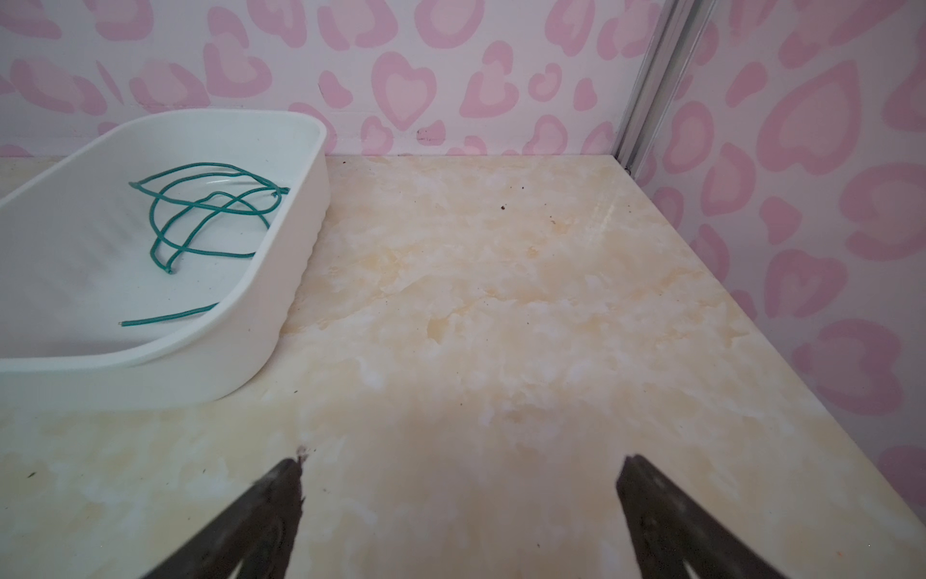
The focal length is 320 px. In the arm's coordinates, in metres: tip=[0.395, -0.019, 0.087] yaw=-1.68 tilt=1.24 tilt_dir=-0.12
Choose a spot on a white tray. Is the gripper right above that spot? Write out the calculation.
White tray: at (279, 280)
Spot straight below the gripper: (452, 534)
Error right in the picture ≈ -0.106 m
Error up in the picture ≈ 0.112 m
Picture right, in the arm's axes = (cos(yaw), sin(yaw)) = (cos(-1.68), sin(-1.68)) = (-0.109, -0.994)
Picture up, in the arm's axes = (-sin(yaw), cos(yaw)) = (0.994, -0.109)
Move = error right * picture right + error up * picture up = -0.106 * (-0.109, -0.994) + 0.112 * (0.994, -0.109) = (0.123, 0.093) m
New position = tip + move = (0.395, -0.019) + (0.123, 0.093) = (0.518, 0.074) m
Length of the move = sqrt(0.123^2 + 0.093^2) = 0.154 m
Lined up (within 0.02 m)? 0.154 >= 0.02, so no
